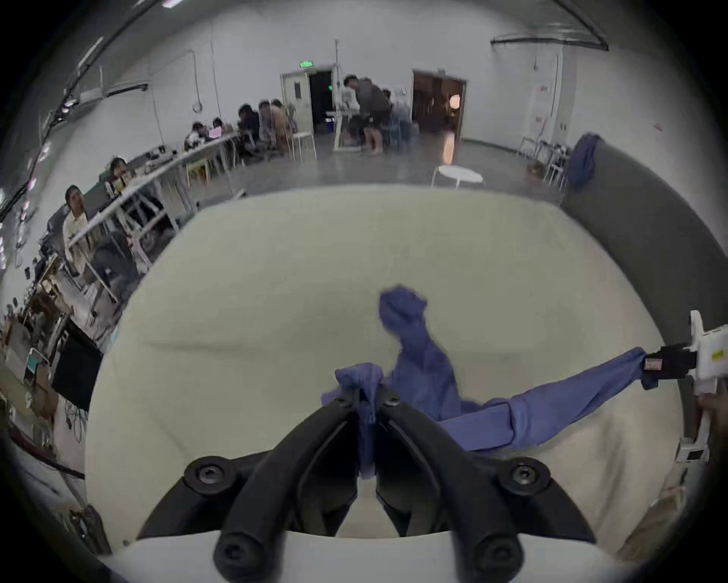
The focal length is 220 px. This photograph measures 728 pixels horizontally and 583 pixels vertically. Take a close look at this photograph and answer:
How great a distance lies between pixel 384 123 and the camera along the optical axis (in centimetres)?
300.1

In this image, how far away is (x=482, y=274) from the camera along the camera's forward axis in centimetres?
48.2

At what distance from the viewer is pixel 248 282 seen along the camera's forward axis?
471 mm

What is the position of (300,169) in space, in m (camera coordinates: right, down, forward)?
(-0.938, -1.799, 2.757)

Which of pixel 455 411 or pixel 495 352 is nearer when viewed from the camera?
pixel 455 411

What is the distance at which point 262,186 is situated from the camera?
2335 millimetres

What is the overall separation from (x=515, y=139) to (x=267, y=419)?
889.0 centimetres

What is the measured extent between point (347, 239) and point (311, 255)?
0.112m

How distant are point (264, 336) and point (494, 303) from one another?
1.574 ft

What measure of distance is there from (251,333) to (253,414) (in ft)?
0.515

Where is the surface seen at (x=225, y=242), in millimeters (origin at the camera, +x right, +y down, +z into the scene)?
(-453, -162, 599)

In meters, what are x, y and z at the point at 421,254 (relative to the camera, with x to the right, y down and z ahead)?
(0.145, -0.096, 0.532)

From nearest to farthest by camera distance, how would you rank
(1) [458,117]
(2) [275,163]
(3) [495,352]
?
(3) [495,352]
(2) [275,163]
(1) [458,117]

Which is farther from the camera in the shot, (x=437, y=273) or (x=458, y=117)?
(x=458, y=117)

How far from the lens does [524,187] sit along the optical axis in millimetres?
2723

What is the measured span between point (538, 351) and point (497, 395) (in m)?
0.147

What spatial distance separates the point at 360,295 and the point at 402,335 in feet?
0.414

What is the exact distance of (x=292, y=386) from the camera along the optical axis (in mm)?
312

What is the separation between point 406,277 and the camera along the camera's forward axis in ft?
1.556

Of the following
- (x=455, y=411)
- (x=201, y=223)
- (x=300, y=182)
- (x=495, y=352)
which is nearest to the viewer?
(x=455, y=411)

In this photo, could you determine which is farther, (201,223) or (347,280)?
(201,223)

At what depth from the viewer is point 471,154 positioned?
395.3 cm

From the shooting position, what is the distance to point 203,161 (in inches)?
108.76
